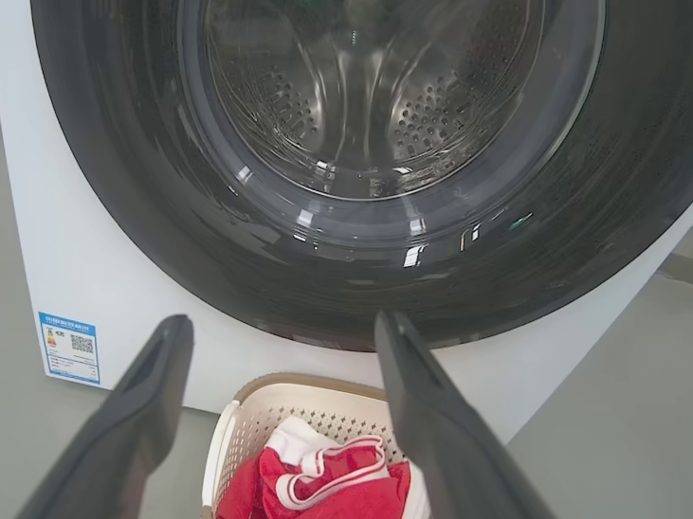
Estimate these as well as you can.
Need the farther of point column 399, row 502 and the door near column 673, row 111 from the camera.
point column 399, row 502
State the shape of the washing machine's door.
The door is round.
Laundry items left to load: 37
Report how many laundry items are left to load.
There are 37 laundry items left to load.
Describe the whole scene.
A white front-loading washing machine with a big dark round door fills most of the view, and its metal drum shows through the glass. Below it, a cream basket holding red and white fabric sits on a grey floor between two dark gripper fingers. A blue and white label is stuck to the machine's lower left corner.
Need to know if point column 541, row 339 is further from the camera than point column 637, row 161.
yep
